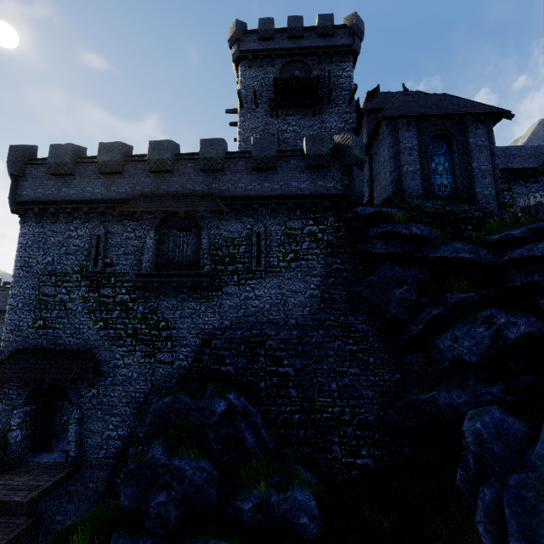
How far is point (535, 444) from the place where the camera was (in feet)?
22.3

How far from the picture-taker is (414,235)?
516 inches

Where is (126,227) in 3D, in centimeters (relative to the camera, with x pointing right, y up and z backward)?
(-852, 261, -1589)

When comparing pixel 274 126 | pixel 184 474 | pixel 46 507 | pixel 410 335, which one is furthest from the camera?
pixel 274 126

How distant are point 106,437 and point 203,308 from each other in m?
8.16

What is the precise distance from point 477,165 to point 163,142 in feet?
57.9

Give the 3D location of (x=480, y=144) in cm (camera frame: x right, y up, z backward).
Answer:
(1167, 715, -1521)

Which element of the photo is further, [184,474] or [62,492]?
[62,492]

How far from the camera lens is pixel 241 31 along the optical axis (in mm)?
23703

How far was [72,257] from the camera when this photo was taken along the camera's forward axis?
51.7ft

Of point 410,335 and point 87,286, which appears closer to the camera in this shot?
point 410,335

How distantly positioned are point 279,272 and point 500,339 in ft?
31.9

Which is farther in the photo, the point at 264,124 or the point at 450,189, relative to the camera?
the point at 264,124

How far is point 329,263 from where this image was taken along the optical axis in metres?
14.8

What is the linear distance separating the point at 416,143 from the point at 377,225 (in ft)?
19.8

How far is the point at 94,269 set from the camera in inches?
607

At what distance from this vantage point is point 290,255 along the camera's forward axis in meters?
15.1

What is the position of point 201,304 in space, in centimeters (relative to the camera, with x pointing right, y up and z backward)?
(-384, -179, -1490)

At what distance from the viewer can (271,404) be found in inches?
513

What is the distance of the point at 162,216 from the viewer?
15805mm

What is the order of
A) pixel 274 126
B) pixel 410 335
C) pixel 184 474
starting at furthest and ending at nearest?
pixel 274 126
pixel 410 335
pixel 184 474

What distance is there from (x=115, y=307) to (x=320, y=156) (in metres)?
14.1

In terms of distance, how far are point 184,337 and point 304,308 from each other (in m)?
6.69
